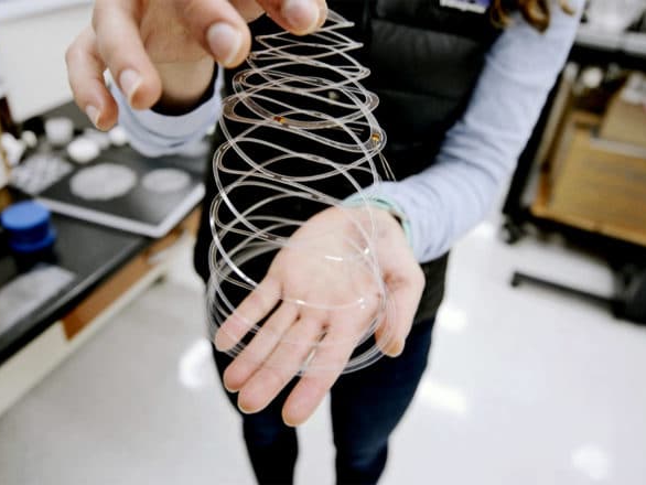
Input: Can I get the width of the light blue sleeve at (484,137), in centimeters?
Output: 13.8
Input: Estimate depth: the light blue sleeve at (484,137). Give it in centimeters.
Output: 65.2
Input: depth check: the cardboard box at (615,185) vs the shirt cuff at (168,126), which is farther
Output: cardboard box
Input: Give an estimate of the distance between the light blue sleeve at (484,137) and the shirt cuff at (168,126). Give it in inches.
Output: 13.1
